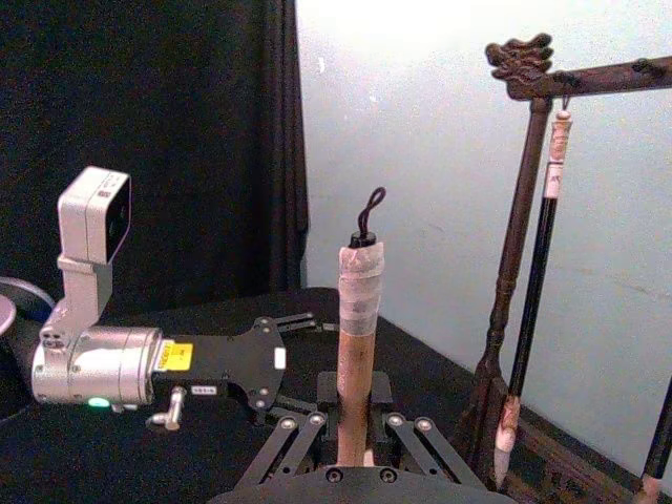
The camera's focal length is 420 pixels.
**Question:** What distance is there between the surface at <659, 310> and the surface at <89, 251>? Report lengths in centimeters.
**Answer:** The distance is about 44 centimeters.

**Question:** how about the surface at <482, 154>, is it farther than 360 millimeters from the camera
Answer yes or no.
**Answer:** yes

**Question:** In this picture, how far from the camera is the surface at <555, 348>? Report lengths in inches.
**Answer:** 18 inches, roughly.

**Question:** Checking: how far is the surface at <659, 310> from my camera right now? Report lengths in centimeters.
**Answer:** Around 36 centimeters.

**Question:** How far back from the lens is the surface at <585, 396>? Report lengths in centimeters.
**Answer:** The camera is 43 centimeters from the surface at <585, 396>.

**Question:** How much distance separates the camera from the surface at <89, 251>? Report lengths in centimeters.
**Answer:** Estimated at 22 centimeters.

